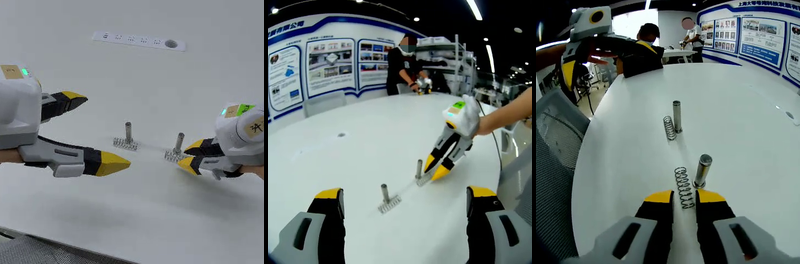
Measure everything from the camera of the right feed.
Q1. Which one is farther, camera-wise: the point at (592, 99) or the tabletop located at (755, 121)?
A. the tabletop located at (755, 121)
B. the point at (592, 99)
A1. B.

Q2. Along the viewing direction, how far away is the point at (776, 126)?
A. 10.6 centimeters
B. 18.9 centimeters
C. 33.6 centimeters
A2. B.

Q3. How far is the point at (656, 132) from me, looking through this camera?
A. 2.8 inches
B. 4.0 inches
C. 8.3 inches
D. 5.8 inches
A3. C.

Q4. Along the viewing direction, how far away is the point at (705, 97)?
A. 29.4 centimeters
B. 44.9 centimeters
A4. A.

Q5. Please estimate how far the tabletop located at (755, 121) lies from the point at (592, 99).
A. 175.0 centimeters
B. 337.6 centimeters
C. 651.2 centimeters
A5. B.

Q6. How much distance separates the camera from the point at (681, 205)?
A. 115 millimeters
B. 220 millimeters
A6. A.

